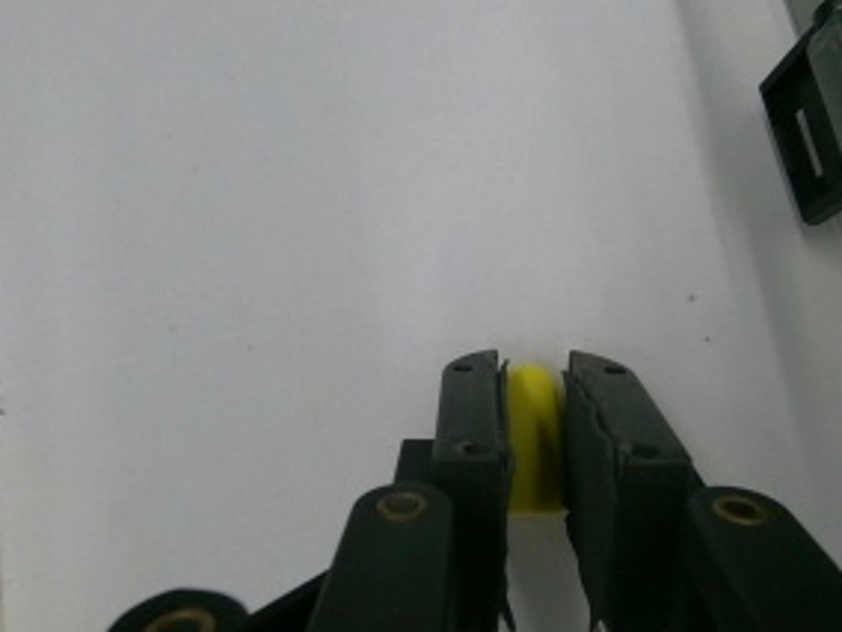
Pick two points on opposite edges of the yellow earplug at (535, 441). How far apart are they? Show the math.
Physical size ≈ 2.1 cm
Edges: (535, 366), (535, 511)
Size in pixels = 511 - 366 = 145 px
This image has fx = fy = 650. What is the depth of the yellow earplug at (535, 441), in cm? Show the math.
Depth = focal length * physical size / size in pixels = 650 * 2.1 / 145 = 9.4 cm
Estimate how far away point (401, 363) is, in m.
0.12
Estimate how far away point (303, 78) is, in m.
0.13
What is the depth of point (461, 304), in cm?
11.8
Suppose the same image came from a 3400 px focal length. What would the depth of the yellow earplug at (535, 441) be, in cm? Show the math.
Depth = focal length * physical size / size in pixels = 3400 * 2.1 / 145 = 49.2 cm
